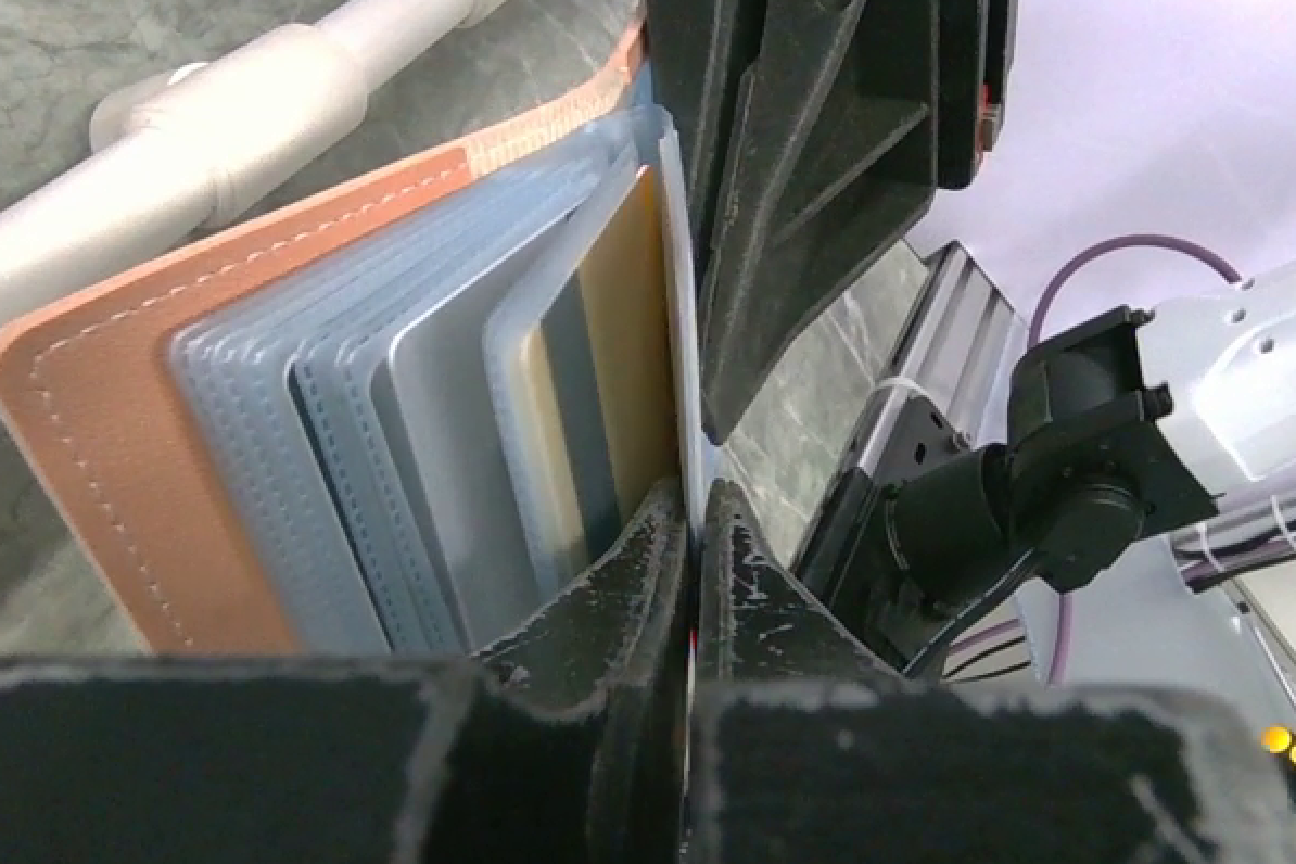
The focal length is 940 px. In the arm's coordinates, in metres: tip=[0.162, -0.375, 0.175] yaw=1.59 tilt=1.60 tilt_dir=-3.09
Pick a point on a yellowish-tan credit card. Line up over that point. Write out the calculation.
Yellowish-tan credit card: at (628, 326)
Spot straight below the gripper: (304, 754)
Gap right in the picture ≈ -0.024 m, after correcting for the viewing angle (in raw pixels, the point is right of the landing spot)
Gap up in the picture ≈ 0.016 m
Picture right, in the arm's axes = (cos(yaw), sin(yaw)) = (cos(1.59), sin(1.59)) = (-0.019, 1.000)
Picture up, in the arm's axes = (-sin(yaw), cos(yaw)) = (-1.000, -0.019)
Move = gap right * picture right + gap up * picture up = -0.024 * (-0.019, 1.000) + 0.016 * (-1.000, -0.019) = (-0.016, -0.024) m
Goal = tip + move = (0.162, -0.375) + (-0.016, -0.024) = (0.146, -0.399) m
Length of the move = sqrt((-0.016)^2 + (-0.024)^2) = 0.029 m
Lined up already (within 0.02 m)? 0.029 >= 0.02, so no
